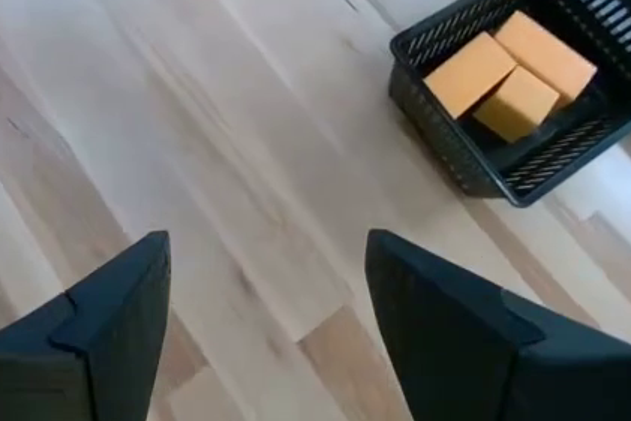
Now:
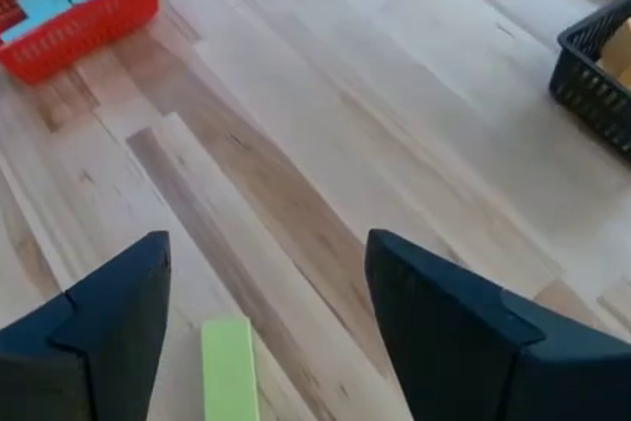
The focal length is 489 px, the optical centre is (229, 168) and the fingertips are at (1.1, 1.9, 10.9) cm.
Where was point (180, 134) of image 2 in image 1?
out of view
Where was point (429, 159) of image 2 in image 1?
[237, 160]
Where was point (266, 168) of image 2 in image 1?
[44, 163]
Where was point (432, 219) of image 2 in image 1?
[224, 230]
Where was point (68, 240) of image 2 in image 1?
out of view
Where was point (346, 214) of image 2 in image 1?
[127, 224]
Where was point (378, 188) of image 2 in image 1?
[171, 192]
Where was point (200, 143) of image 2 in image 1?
out of view
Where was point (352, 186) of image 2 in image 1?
[142, 188]
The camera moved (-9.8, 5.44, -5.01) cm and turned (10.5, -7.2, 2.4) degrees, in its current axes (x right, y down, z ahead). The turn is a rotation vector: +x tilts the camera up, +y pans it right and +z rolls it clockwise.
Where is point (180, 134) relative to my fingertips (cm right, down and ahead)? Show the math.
Same point in image 1: out of view, so can't triangulate
Estimated depth ~ 36.5 cm
Right of the camera = (x - centre x) * depth / focal length = (180 - 229) * 36.5 / 489 = -3.7 cm
Down from the camera = (y - centre y) * depth / focal length = (134 - 168) * 36.5 / 489 = -2.5 cm
Offset = (right, down, depth) - fingertips = (-3.7, -2.5, 36.5) - (1.1, 1.9, 10.9) = (-4.8, -4.4, 25.6) cm
Would closing now pinch that exact spot? no
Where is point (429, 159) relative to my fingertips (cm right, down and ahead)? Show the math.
Same point in image 1: (237, 160)
Lens distortion: small
Corrected for the turn = (237, 160) rotated by (-10.5, 7.2, -2.4) degrees = (301, 249)
Parallax in x = 301 - 429 = -128 px
Pixels from centre = 301 - 229 = 72 px
Depth = (focal length * move right - pixels from centre * move ahead) / parallax = (489 * (-9.8) - 72 * (-5.01)) / (-128) = (-4792.2 - (-360.72)) / (-128) = -4431.48 / (-128) = 34.6 cm
Right of the camera = (x - centre x) * depth / focal length = (429 - 229) * 34.6 / 489 = 14.2 cm
Down from the camera = (y - centre y) * depth / focal length = (159 - 168) * 34.6 / 489 = -0.6 cm
Offset = (right, down, depth) - fingertips = (14.2, -0.6, 34.6) - (1.1, 1.9, 10.9) = (13.1, -2.5, 23.7) cm
Would closing now pinch that exact spot? no
